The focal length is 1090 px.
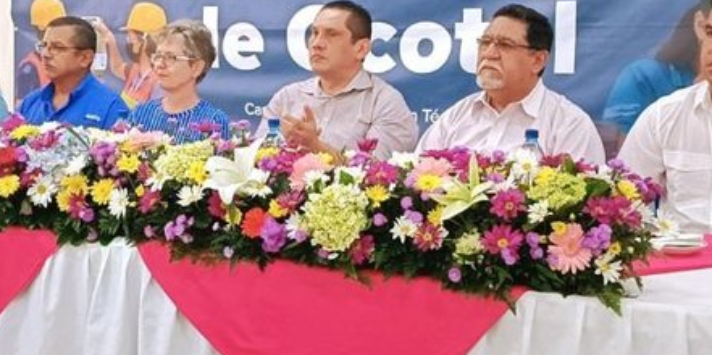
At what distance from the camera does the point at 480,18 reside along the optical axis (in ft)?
13.5

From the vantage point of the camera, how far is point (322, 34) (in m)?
3.97

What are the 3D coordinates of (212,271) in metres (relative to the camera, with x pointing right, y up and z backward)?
(-0.28, -0.19, -2.13)

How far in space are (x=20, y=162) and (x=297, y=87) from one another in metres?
1.97

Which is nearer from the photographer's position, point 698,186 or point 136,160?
point 136,160

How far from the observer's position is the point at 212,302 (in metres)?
2.12

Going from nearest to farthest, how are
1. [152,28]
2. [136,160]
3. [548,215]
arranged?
[548,215], [136,160], [152,28]

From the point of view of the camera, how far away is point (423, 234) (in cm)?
191

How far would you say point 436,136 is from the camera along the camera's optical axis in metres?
3.82

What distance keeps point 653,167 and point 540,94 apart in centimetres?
51

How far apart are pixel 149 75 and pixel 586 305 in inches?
132

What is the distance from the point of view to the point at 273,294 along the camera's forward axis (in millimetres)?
2070

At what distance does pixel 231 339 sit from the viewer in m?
2.10

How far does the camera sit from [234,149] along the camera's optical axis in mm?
2278

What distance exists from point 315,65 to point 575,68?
36.5 inches

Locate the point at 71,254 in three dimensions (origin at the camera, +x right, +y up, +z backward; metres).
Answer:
(-0.61, -0.17, -2.31)

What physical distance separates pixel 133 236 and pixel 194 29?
1.92 metres

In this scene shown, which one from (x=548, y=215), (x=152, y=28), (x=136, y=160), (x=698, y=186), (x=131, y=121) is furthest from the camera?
(x=152, y=28)

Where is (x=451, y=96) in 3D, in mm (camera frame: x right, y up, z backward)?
(359, 309, -4179)

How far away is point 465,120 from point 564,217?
1.92 m

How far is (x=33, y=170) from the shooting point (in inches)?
92.8

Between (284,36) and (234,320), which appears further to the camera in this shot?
(284,36)

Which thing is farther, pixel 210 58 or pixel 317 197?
pixel 210 58
